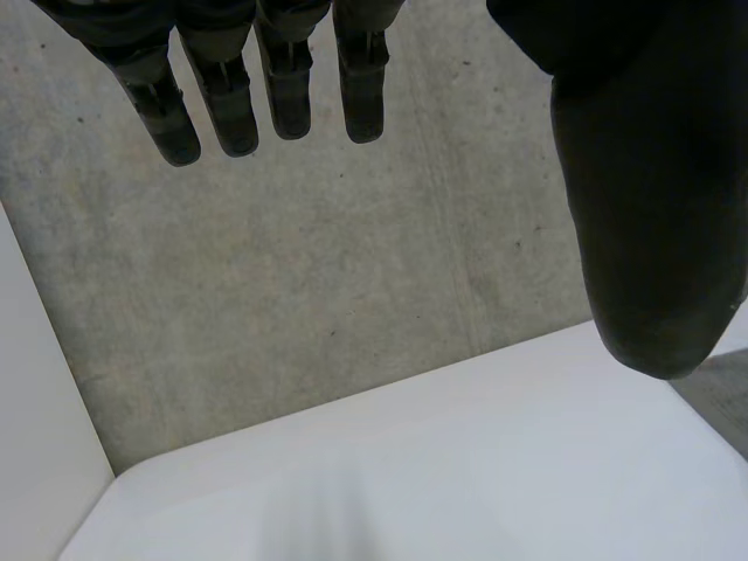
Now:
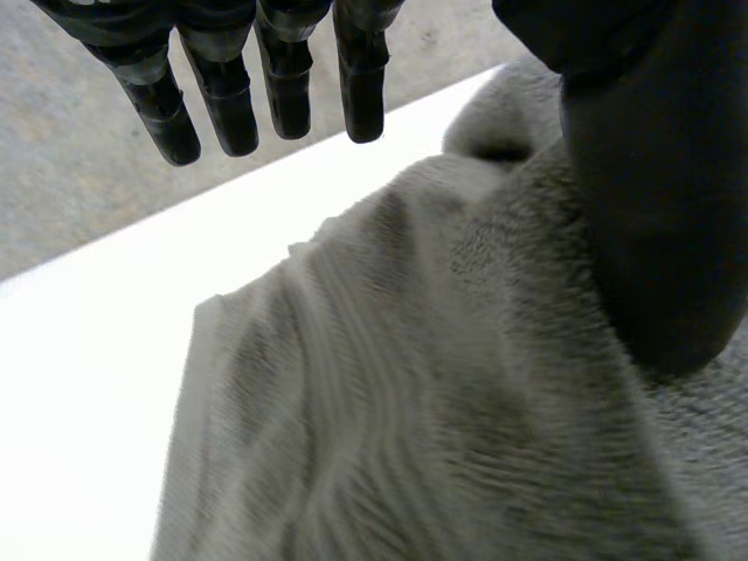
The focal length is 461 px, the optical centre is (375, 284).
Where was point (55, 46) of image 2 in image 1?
[293, 267]
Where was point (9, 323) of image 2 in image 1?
[228, 511]
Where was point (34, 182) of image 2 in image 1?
[247, 365]
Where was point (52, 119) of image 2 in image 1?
[275, 319]
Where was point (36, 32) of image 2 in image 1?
[284, 257]
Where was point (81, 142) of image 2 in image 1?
[290, 337]
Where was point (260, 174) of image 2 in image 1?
[430, 382]
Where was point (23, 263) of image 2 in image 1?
[219, 428]
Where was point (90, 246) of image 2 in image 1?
[278, 425]
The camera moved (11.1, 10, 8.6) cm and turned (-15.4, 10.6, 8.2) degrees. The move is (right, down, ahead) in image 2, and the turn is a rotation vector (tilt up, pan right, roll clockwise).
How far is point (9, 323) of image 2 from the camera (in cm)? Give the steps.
Same point in image 1: (228, 511)
Lens distortion: small
Without the rotation = (228, 511) rotated by (15.4, -10.6, -8.2) degrees = (172, 406)
Parallax in x = 172 - 9 = 163 px
Pixels from centre = 172 - 375 = -203 px
Depth = (focal length * move right - pixels from centre * move ahead) / parallax = (461 * 11.1 - (-203) * 8.6) / 163 = (5117.1 - (-1745.8)) / 163 = 6862.9 / 163 = 42.1 cm
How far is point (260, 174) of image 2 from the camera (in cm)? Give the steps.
Same point in image 1: (430, 382)
Lens distortion: small
Without the rotation = (430, 382) rotated by (15.4, -10.6, -8.2) degrees = (348, 254)
Parallax in x = 348 - 260 = 88 px
Pixels from centre = 348 - 375 = -27 px
Depth = (focal length * move right - pixels from centre * move ahead) / parallax = (461 * 11.1 - (-27) * 8.6) / 88 = (5117.1 - (-232.2)) / 88 = 5349.3 / 88 = 60.8 cm
